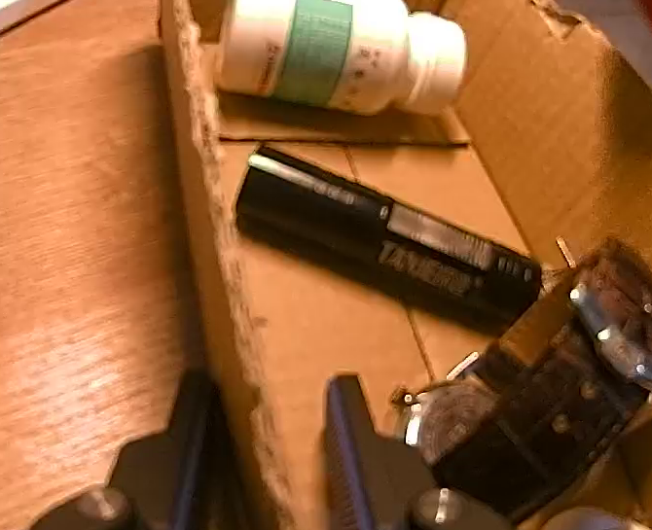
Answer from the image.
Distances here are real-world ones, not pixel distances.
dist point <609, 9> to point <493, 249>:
381 millimetres
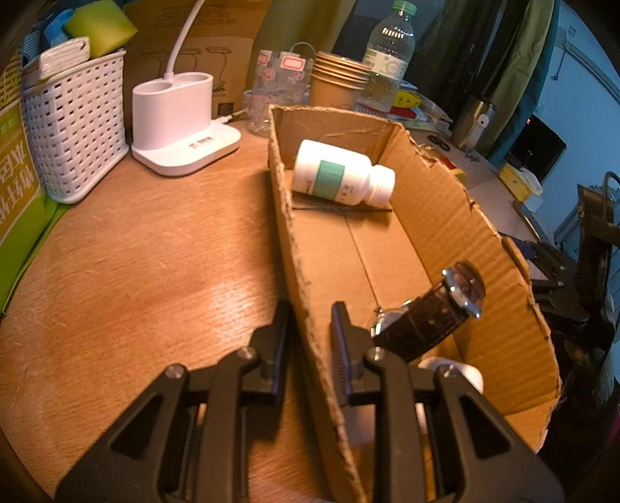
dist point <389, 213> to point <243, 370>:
183 millimetres
